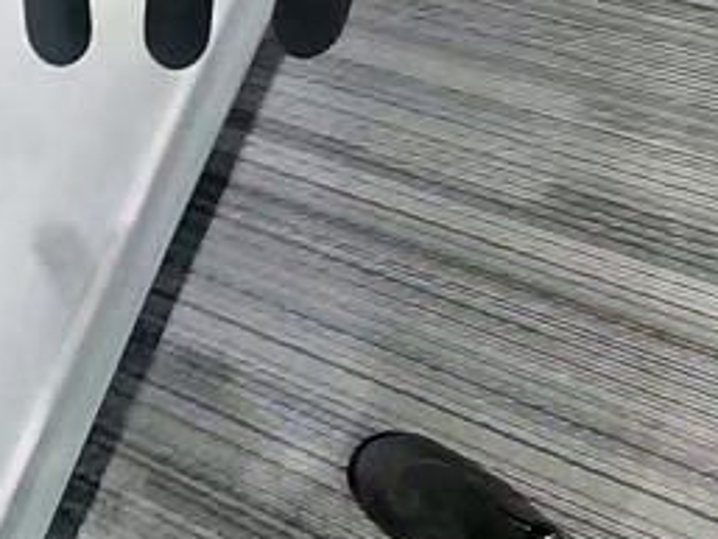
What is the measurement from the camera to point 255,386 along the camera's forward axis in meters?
0.583

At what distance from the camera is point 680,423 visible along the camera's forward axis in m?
0.585

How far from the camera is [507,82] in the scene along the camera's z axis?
632mm

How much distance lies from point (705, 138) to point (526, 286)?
14.3 cm

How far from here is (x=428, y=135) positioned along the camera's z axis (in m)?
0.622

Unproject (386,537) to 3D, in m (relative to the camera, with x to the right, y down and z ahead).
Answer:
(0.013, 0.160, 0.566)

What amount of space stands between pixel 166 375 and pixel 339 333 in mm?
116

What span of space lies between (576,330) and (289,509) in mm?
205

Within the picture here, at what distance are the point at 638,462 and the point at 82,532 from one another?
13.17 inches

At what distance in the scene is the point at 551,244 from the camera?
0.606m

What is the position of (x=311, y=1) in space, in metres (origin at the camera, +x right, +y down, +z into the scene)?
(-0.008, -0.048, 0.159)

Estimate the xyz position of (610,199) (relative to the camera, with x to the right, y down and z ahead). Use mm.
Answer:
(149, -45, 613)

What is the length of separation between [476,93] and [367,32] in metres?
0.086

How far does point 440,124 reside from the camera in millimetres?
623

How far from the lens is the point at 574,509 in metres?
0.573

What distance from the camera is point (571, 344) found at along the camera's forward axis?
59.3 cm

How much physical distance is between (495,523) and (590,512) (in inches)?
2.10

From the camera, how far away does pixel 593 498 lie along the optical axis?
575 mm
